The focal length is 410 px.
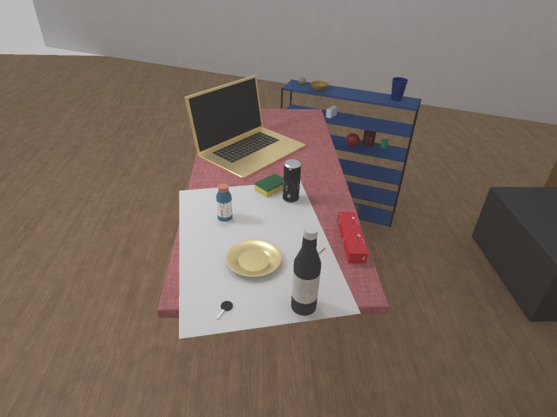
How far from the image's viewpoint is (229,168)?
58.02 inches

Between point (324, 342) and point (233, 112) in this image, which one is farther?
point (324, 342)

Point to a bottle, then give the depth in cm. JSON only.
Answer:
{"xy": [306, 274], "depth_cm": 87.6}

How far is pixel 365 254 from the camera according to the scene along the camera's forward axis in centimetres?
108.3

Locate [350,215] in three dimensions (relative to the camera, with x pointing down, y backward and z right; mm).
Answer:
(22, -1218, 213)

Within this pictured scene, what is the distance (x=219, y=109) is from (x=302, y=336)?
101.8 centimetres

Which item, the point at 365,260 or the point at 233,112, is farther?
the point at 233,112

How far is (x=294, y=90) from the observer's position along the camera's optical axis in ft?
7.27

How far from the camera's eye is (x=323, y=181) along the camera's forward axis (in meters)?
1.44

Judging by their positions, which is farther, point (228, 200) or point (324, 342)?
point (324, 342)

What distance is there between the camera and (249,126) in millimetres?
1712

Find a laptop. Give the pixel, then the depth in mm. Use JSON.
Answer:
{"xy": [235, 129], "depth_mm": 1658}

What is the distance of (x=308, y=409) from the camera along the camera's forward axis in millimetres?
1532

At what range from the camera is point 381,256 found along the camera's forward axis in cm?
224.3

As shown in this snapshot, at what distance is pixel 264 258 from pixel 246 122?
2.531ft

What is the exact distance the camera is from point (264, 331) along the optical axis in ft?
5.94

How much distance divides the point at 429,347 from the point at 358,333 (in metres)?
0.30

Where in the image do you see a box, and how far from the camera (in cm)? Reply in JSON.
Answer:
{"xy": [351, 238], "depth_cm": 113.3}

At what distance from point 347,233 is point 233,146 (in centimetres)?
66.5

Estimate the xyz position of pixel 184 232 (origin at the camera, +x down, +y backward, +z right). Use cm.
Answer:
(6.9, -118.9, -27.0)

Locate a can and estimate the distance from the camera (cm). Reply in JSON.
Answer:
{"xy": [291, 181], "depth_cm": 127.7}
